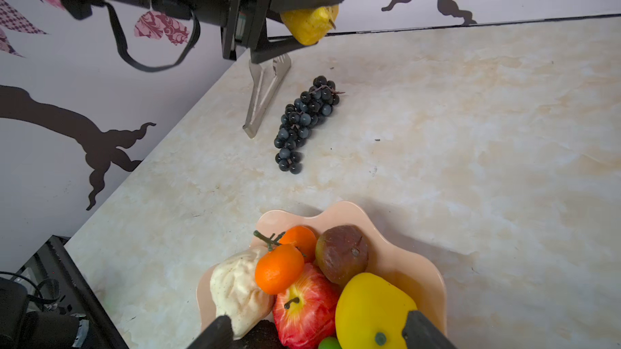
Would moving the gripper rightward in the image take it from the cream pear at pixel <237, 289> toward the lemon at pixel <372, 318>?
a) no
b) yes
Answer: b) yes
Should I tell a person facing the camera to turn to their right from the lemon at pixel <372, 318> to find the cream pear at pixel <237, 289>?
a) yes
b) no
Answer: a) yes
